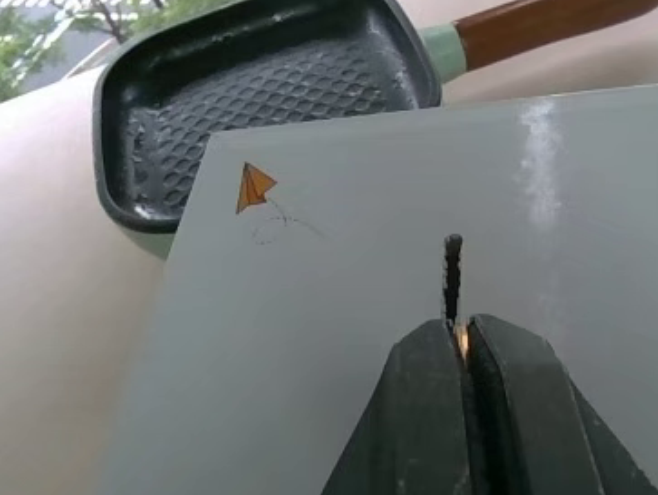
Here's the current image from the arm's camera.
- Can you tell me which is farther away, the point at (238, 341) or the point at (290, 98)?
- The point at (290, 98).
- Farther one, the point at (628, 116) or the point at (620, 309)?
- The point at (628, 116).
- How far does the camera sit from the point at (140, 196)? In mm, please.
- Approximately 357 mm.
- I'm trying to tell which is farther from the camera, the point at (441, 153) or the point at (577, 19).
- The point at (577, 19).
